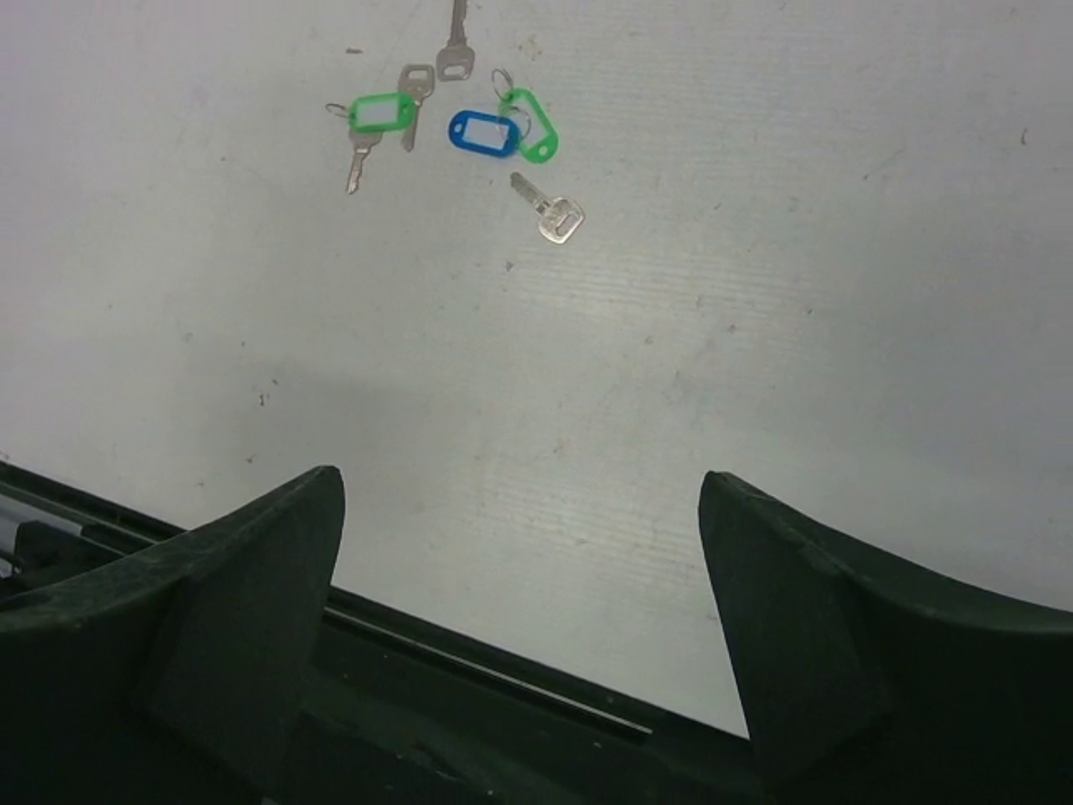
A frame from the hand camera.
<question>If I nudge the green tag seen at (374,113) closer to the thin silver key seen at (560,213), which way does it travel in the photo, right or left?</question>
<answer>Right</answer>
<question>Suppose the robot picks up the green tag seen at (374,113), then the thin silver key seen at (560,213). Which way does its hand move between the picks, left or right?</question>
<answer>Right</answer>
